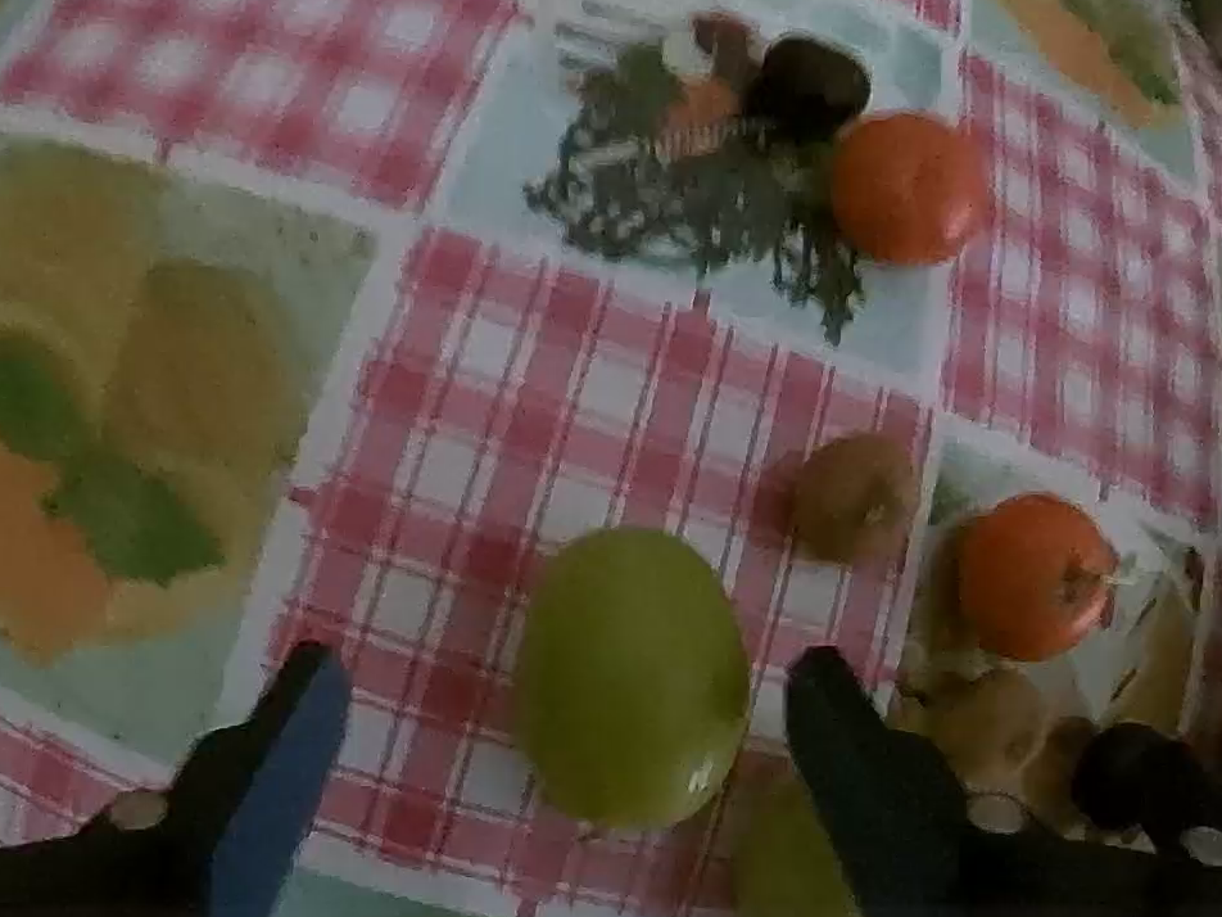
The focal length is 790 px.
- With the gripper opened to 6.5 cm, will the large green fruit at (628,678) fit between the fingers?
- Yes.
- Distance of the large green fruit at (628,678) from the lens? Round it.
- 11 cm.
